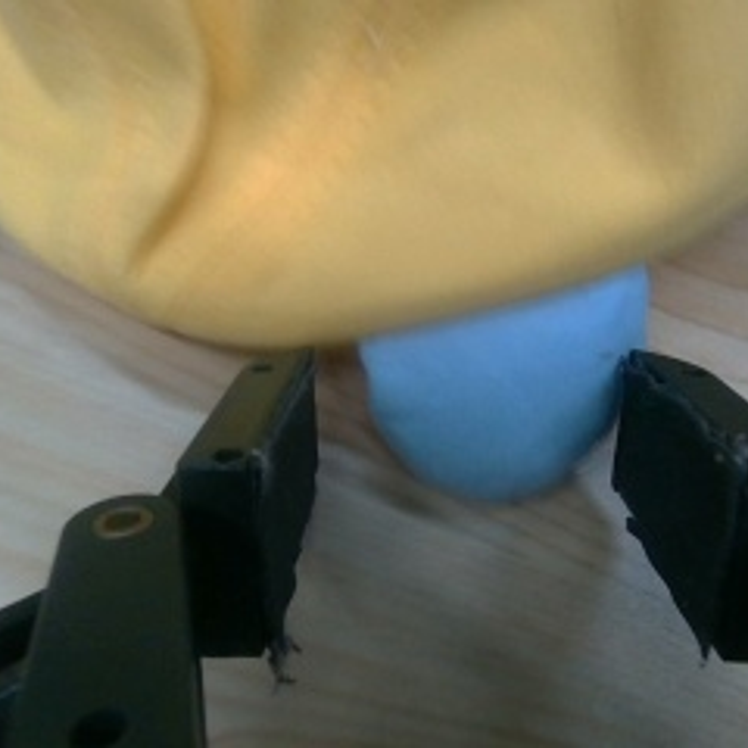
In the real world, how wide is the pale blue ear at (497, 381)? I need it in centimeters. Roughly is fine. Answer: Close to 4 centimetres.
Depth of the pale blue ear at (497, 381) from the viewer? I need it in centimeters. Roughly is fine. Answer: The camera is 10 centimetres from the pale blue ear at (497, 381).
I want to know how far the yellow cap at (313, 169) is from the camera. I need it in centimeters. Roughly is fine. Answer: Around 10 centimetres.
